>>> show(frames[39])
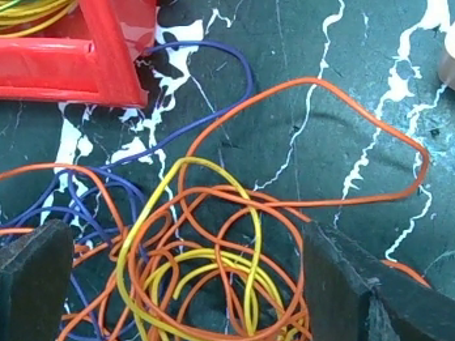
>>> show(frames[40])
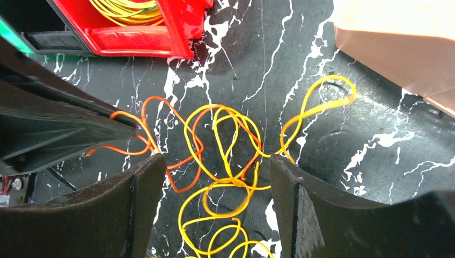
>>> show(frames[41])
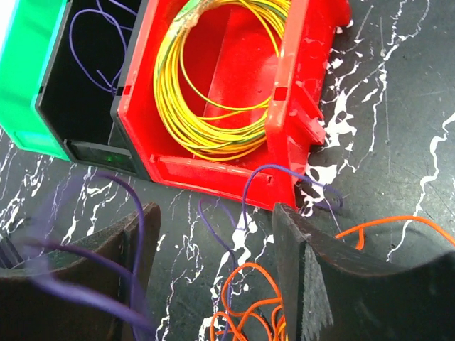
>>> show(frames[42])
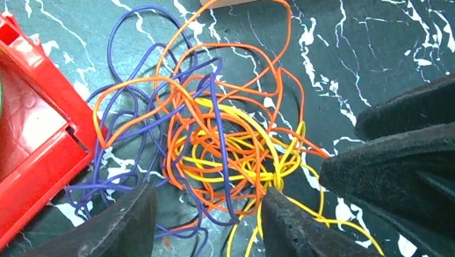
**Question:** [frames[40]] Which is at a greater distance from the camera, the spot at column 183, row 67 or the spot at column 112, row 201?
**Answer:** spot at column 183, row 67

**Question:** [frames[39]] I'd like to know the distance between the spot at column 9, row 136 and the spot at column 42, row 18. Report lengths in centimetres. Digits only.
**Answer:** 5.8

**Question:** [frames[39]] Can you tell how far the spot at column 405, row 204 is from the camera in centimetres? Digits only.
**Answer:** 20.8

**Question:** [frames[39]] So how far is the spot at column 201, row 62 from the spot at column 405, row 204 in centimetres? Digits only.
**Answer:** 9.8

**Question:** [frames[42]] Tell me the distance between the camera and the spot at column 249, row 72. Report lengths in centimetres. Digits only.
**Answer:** 26.1

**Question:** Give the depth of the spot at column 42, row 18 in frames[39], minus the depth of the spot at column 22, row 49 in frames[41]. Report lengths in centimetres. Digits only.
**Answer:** -12.0

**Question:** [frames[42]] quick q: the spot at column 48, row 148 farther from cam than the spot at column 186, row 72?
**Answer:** no

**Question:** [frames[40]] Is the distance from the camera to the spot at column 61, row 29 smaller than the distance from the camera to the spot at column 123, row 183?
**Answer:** no

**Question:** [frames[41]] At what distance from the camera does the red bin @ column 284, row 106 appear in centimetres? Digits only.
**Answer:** 14.7

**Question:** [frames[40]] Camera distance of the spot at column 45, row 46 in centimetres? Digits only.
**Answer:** 27.4

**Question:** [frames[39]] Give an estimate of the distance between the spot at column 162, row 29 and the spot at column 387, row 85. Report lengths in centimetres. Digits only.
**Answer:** 9.5

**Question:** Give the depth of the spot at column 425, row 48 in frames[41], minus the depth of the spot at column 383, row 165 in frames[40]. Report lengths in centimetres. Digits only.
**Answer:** 3.3

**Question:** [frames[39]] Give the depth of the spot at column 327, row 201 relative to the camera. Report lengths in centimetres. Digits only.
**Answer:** 21.5

